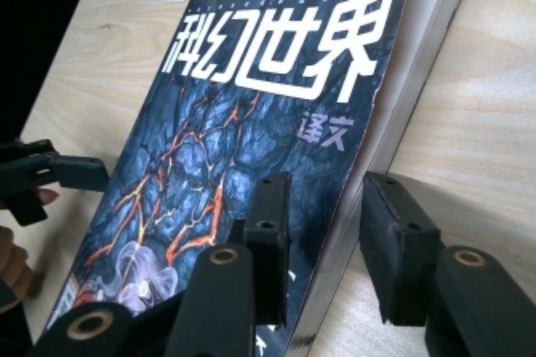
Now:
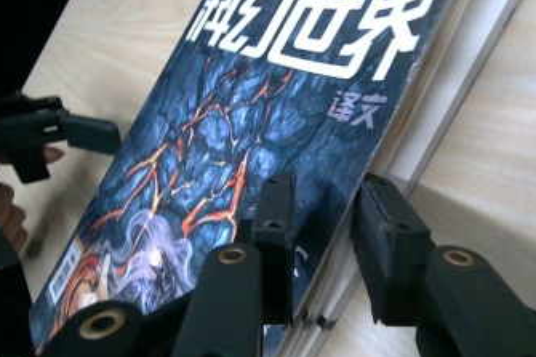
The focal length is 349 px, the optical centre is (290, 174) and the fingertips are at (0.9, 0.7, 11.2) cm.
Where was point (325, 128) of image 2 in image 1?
[296, 149]
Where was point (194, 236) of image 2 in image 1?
[178, 263]
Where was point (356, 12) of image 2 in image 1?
[314, 33]
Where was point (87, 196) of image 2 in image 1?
[80, 233]
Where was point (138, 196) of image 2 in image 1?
[125, 228]
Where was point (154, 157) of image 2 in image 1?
[138, 189]
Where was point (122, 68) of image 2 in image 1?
[108, 106]
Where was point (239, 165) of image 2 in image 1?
[216, 189]
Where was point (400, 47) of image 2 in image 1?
[360, 70]
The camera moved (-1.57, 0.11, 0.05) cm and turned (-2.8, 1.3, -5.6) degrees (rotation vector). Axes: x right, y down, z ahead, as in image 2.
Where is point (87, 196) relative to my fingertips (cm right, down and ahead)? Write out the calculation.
Match in image 1: (80, 233)
Lens distortion: small
Corrected for the turn = (80, 233) rotated by (2.8, -1.3, 5.6) degrees = (66, 195)
Disparity in x = 66 - 87 = -21 px
Pixels from centre = 66 - 290 = -224 px
Depth = (focal length * move right - pixels from centre * move ahead) / disparity = (349 * (-1.57) - (-224) * 0.05) / (-21) = (-547.93 - (-11.2)) / (-21) = -536.73 / (-21) = 25.6 cm
Right of the camera ≈ -15.1 cm
Down from the camera ≈ 1.6 cm
From the fingertips = (right, down, depth) - fingertips = (-15.1, 1.6, 25.6) - (0.9, 0.7, 11.2) = (-16.0, 0.9, 14.4) cm
If I closed now, would that point be between the fingertips? no
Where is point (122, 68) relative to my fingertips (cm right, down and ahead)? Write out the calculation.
Match in image 1: (108, 106)
Lens distortion: small
Corrected for the turn = (108, 106) rotated by (2.8, -1.3, 5.6) degrees = (104, 69)
Disparity in x = 104 - 122 = -18 px
Pixels from centre = 104 - 290 = -186 px
Depth = (focal length * move right - pixels from centre * move ahead) / disparity = (349 * (-1.57) - (-186) * 0.05) / (-18) = (-547.93 - (-9.3)) / (-18) = -538.63 / (-18) = 29.9 cm
Right of the camera ≈ -14.5 cm
Down from the camera ≈ -9.2 cm
From the fingertips = (right, down, depth) - fingertips = (-14.5, -9.2, 29.9) - (0.9, 0.7, 11.2) = (-15.4, -9.9, 18.7) cm
If I closed now, would that point be between the fingertips? no
